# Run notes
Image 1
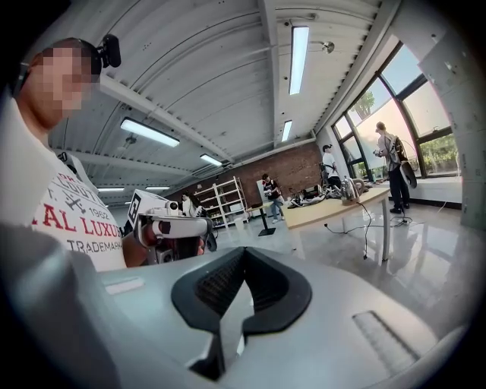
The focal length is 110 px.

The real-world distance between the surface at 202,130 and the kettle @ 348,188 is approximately 9.8 feet.
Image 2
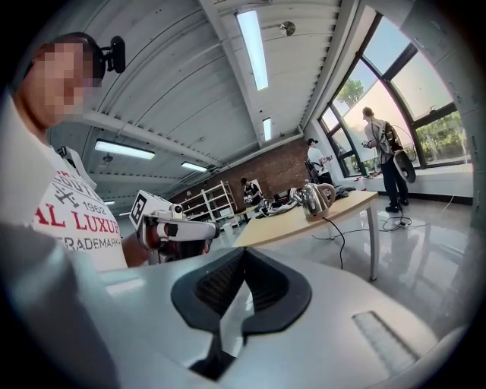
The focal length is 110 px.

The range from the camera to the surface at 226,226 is 12.2 feet.
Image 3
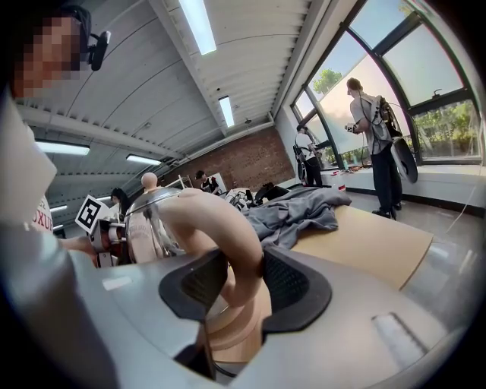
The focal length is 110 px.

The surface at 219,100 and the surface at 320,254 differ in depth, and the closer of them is the surface at 320,254.
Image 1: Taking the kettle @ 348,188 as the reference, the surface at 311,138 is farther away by 11.3 feet.
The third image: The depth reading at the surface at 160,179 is 12.5 feet.
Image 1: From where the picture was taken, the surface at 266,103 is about 7.1 feet away.
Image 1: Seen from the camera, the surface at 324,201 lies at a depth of 3.7 feet.
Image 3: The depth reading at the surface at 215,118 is 8.3 feet.
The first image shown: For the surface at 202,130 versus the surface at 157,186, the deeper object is the surface at 157,186.
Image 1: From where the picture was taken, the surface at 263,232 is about 9.6 feet away.
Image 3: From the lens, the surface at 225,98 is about 5.8 feet away.
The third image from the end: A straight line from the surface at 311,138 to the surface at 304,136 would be 1.2 feet long.
